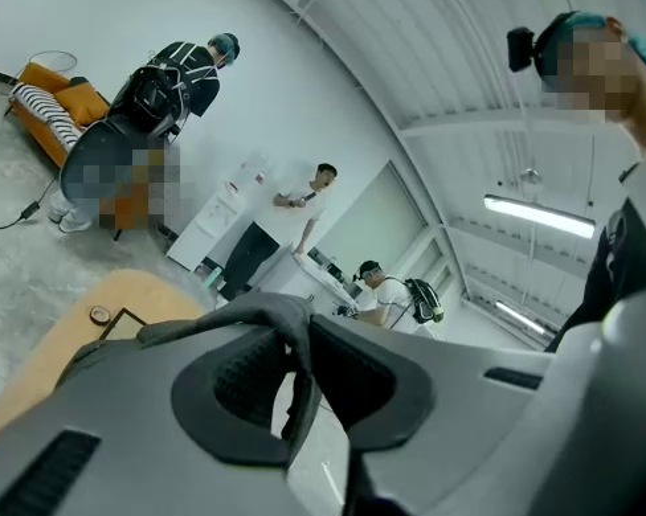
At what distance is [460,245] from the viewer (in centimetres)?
332.0

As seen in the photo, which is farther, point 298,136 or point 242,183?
point 298,136

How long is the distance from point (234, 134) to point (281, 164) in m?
0.522

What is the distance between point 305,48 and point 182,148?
5.172 ft

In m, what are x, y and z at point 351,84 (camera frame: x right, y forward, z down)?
(0.363, 1.660, -1.846)

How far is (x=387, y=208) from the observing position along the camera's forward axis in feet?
8.589

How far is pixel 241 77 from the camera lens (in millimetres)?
1235

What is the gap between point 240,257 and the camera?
1.768m

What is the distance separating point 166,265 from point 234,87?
1.650 meters

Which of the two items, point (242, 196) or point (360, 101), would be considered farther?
point (360, 101)

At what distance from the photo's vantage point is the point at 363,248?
2.704 metres

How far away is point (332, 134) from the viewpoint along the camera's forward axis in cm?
181.9

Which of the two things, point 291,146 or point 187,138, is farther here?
point 291,146

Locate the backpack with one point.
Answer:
[254, 315]

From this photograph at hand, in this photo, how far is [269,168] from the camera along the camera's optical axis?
1488 mm

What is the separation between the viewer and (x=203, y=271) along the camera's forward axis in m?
1.691

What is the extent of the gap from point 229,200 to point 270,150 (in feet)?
2.178

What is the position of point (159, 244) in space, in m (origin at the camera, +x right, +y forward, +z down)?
(-1.379, 1.373, -0.071)
